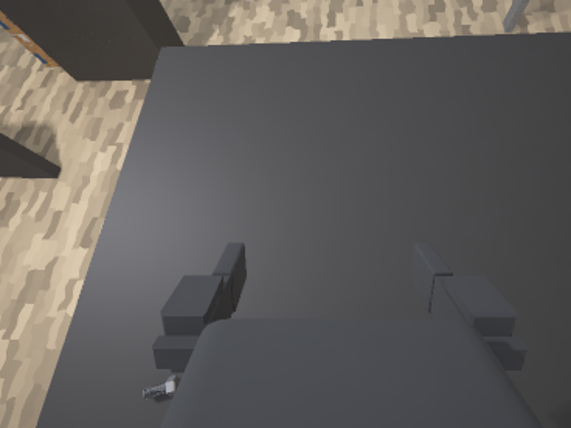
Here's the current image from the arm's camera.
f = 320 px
What distance is there between the bolt seen at (163,388) and point (439,141), in m? Just the number. 0.417
How far is the bolt seen at (163,388) from where the picture was taken, in m? Just the number. 0.347
Distance from point (411,106) to point (484,127), in m? Just the number. 0.096
what's the real distance point (25,270) to point (306,37)
Give it in m. Just the number. 1.633
